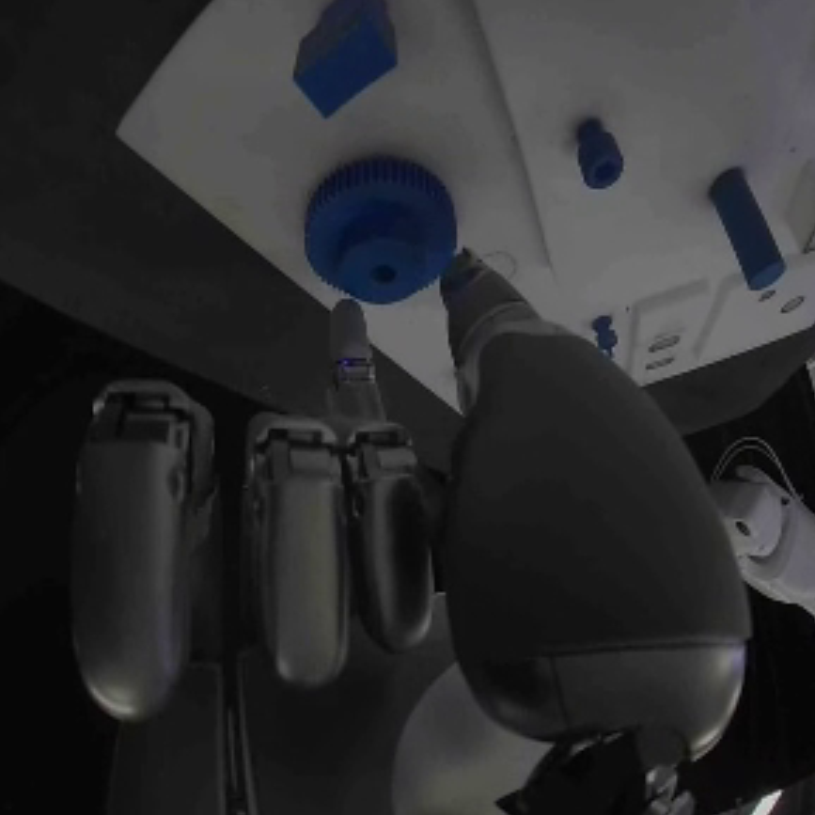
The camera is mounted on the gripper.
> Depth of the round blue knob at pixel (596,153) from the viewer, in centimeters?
9.8 cm
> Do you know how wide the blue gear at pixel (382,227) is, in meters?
0.057 m
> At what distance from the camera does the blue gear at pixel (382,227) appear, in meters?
0.129 m
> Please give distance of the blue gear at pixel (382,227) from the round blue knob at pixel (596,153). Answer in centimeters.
7.3 cm
